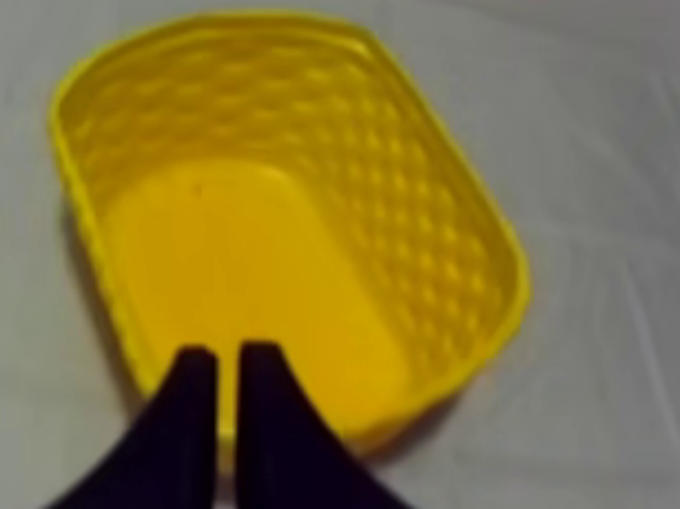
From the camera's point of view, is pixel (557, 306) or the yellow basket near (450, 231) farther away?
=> Pixel (557, 306) is farther.
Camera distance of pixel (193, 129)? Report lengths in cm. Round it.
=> Approximately 46 cm.
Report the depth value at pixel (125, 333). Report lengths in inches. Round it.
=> It's about 12 in away.
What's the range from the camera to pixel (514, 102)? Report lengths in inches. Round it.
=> It's roughly 23 in from the lens.
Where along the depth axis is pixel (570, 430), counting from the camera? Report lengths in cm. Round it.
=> Depth: 45 cm.
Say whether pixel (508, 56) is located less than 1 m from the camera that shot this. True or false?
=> true
